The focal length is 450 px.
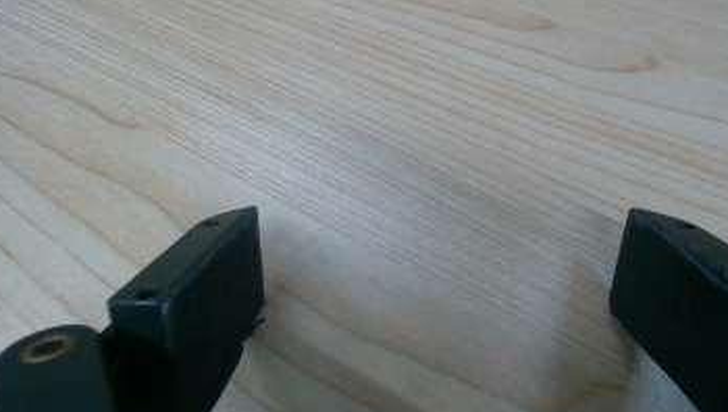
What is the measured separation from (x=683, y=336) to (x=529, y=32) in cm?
10.5

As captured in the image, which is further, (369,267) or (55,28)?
(55,28)

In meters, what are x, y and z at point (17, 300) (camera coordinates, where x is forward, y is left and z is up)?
(0.108, 0.080, -0.022)

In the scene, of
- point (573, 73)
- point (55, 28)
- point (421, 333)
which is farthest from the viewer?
point (55, 28)

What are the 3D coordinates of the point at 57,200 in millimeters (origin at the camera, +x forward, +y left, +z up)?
(121, 79, 1)

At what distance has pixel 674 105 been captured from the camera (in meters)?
0.12

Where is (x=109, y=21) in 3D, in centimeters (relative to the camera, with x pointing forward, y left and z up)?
(15.3, 8.3, 6.0)

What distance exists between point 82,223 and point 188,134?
3.5 cm

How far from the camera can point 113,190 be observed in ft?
0.40

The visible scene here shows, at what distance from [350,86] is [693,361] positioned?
105 millimetres

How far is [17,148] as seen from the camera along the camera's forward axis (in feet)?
0.43

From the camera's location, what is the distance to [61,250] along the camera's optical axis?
0.374ft

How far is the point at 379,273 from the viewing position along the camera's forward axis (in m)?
0.11

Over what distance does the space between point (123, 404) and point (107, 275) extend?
0.06 m

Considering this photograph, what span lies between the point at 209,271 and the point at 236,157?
58 millimetres

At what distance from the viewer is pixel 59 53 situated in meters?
0.15

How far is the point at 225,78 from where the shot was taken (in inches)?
5.44

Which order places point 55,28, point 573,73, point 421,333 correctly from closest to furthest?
1. point 421,333
2. point 573,73
3. point 55,28

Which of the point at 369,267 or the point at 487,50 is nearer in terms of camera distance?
the point at 369,267

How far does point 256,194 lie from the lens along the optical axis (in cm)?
11.8

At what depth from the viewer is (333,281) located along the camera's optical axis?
106mm

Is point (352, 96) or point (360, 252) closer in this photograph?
point (360, 252)

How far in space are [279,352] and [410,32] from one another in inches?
4.04
